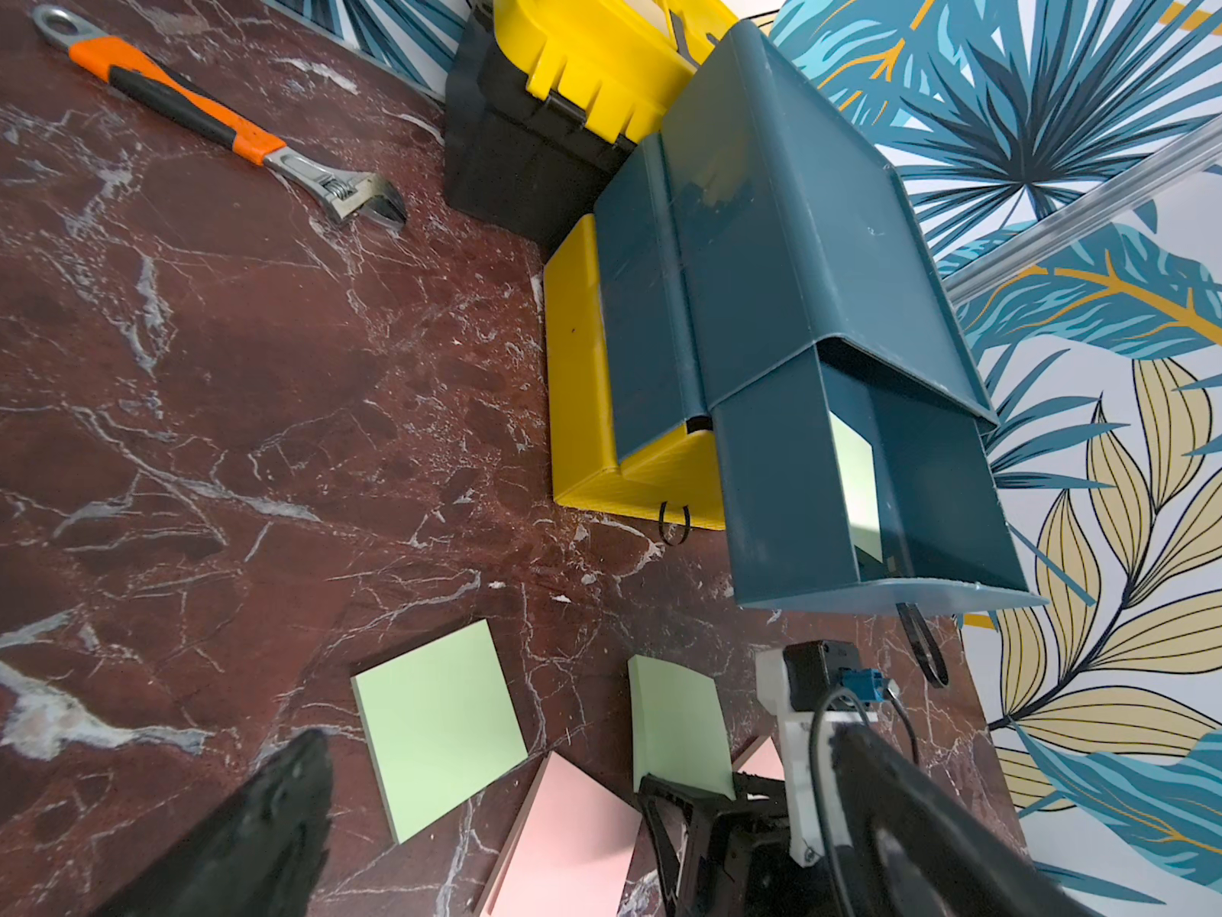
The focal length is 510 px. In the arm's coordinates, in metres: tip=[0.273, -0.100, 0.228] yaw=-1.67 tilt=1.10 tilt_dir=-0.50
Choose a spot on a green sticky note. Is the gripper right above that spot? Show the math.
Green sticky note: pixel (440, 720)
Spot straight below the gripper: (313, 751)
Error right in the image ≈ 0.059 m
Error up in the image ≈ 0.014 m
Image right, in the arm's axes = (cos(yaw), sin(yaw)) = (cos(-1.67), sin(-1.67)) = (-0.099, -0.995)
Image up, in the arm's axes = (-sin(yaw), cos(yaw)) = (0.995, -0.099)
Move = error right · image right + error up · image up = 0.059 · (-0.099, -0.995) + 0.014 · (0.995, -0.099) = (0.008, -0.060) m
New position = tip + move = (0.273, -0.100) + (0.008, -0.060) = (0.281, -0.160) m
Length of the move = √(0.008² + (-0.060)²) = 0.061 m
Lined up (within 0.02 m)? 0.061 ≥ 0.02, so no
